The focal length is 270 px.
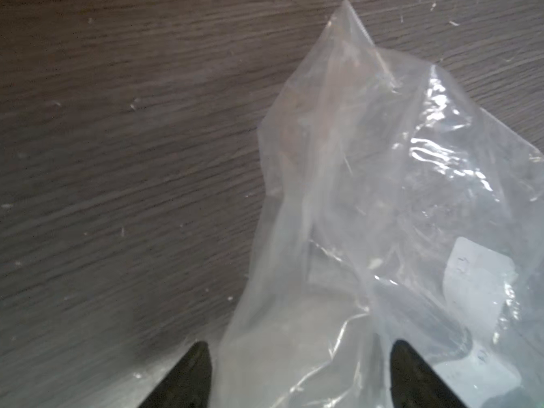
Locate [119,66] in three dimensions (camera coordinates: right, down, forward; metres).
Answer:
(-0.056, -0.048, 0.107)

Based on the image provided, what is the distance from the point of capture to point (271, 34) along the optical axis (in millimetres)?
118

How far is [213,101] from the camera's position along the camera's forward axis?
0.116 metres

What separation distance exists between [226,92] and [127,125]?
0.040m

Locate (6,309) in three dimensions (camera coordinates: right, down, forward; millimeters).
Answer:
(-91, 34, 104)

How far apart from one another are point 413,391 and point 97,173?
0.126 metres

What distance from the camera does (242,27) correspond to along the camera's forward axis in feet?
0.379

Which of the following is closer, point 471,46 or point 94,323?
point 94,323

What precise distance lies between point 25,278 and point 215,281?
0.065 metres

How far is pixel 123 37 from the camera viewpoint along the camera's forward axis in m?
0.107

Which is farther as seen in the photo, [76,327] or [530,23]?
[530,23]

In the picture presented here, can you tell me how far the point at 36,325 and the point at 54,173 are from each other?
2.03 inches

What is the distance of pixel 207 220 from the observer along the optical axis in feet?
0.393

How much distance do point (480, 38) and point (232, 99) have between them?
145mm

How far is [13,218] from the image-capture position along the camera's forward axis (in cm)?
10.2

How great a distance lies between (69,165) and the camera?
10.5 centimetres

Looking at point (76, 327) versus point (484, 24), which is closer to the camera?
point (76, 327)

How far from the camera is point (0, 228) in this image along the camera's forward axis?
102 mm

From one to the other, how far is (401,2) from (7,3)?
0.514 ft

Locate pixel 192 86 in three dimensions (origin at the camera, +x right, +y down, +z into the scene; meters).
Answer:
(-0.032, -0.045, 0.113)

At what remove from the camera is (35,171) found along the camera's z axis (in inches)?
4.06
